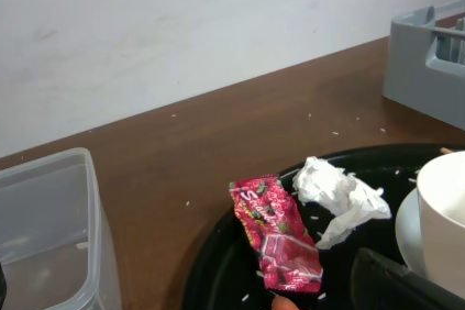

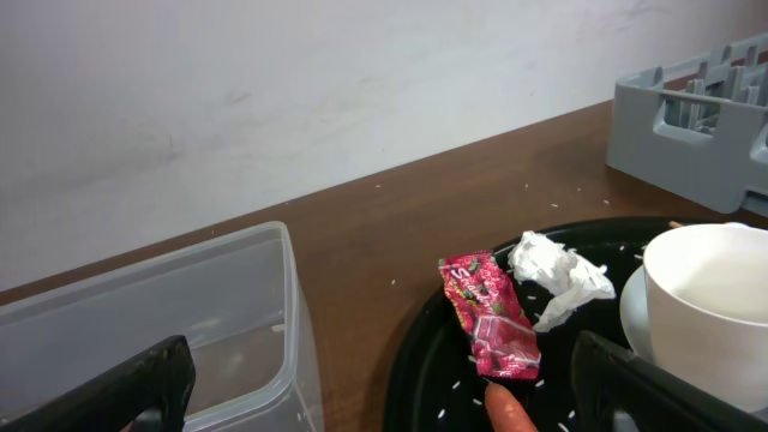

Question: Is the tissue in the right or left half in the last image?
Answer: Right

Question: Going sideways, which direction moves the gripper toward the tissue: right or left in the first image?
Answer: Right

